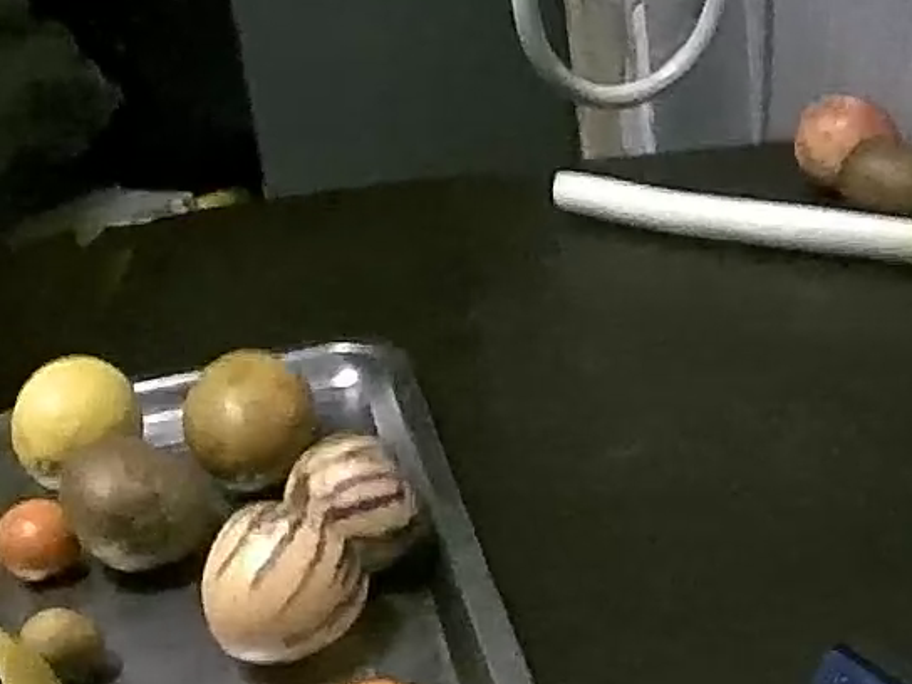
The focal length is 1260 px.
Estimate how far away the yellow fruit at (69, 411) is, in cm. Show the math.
Actual size: about 5.8 cm
Edges: (12, 447), (126, 377)
Apparent size = sqrt((126 - 12)^2 + (447 - 377)^2) = 134 px
Depth = focal length * actual size / apparent size = 1260 * 5.8 / 134 = 54.5 cm
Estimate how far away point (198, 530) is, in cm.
47.7
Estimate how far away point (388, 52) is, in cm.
143.7
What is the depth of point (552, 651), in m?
0.414
